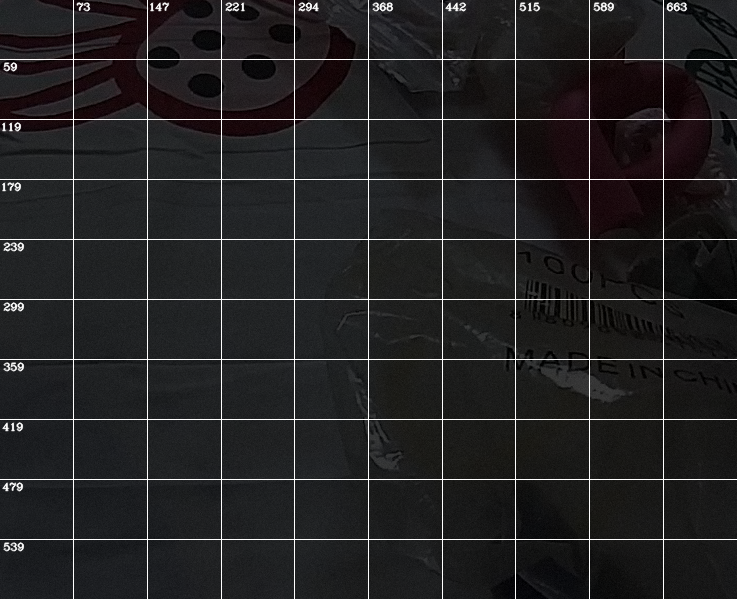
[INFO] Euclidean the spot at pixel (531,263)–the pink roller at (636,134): 0.116 m
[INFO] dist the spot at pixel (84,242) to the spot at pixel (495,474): 0.104 m
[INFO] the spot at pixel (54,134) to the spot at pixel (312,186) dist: 0.071 m
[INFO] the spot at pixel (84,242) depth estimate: 0.134 m
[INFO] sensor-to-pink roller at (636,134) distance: 0.183 m
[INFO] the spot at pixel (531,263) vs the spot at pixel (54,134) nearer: The spot at pixel (531,263)
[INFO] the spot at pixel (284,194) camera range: 0.154 m
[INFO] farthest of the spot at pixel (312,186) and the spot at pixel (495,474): The spot at pixel (312,186)
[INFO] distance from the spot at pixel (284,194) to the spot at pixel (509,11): 0.088 m
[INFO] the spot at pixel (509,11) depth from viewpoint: 0.171 m
